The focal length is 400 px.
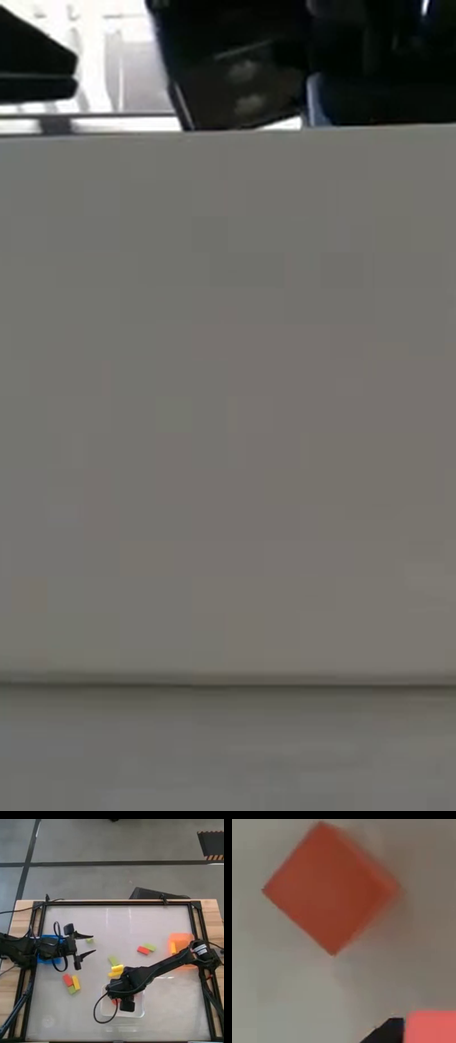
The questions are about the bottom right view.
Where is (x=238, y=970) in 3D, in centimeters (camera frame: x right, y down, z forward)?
(-4.0, 1.6, 17.2)

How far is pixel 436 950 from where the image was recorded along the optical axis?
0.153m

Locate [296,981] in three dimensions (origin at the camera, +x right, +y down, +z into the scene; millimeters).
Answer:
(-18, 20, 168)

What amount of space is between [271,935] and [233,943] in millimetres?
16

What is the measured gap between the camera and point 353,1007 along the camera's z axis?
16.5 centimetres

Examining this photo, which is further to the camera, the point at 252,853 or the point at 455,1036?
the point at 252,853

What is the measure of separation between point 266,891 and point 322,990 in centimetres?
4.8

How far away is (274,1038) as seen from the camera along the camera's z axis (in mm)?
174

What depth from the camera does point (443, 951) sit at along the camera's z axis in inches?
5.99

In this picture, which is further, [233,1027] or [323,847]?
[233,1027]

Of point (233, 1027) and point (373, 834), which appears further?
point (233, 1027)

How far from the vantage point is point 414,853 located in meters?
0.148

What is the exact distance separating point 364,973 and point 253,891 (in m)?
0.052

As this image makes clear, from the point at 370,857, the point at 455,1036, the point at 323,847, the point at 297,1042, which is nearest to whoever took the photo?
the point at 455,1036

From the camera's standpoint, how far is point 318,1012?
6.61 inches

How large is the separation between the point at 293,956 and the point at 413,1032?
0.089 m

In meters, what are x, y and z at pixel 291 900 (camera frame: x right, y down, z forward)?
(-0.016, -0.009, 0.134)

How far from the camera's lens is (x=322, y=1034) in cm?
16.9

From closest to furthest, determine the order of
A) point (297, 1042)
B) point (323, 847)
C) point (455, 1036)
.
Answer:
point (455, 1036) < point (323, 847) < point (297, 1042)

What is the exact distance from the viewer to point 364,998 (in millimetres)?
163

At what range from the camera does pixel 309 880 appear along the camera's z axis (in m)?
0.132

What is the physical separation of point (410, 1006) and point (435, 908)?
0.040 meters

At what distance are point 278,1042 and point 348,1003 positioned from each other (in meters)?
0.034
